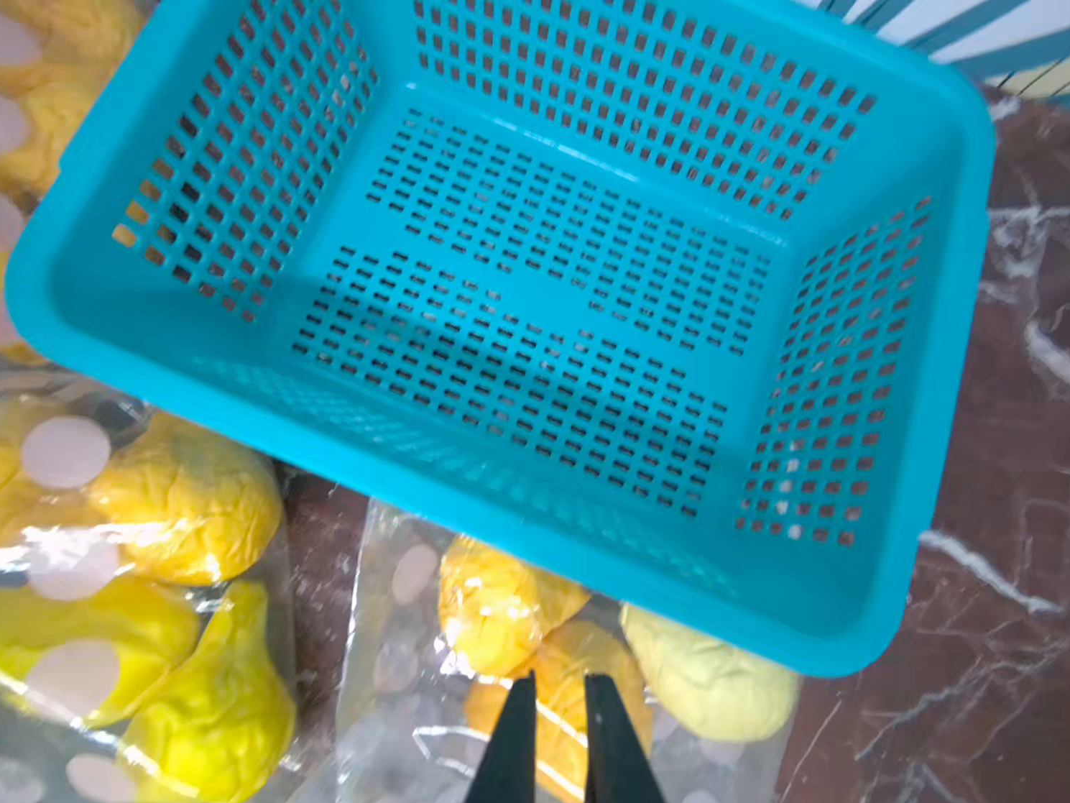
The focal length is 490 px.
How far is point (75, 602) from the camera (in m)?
0.19
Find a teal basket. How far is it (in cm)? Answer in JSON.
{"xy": [554, 264], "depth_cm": 30.6}
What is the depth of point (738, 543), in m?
0.27
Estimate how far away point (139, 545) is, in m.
0.20
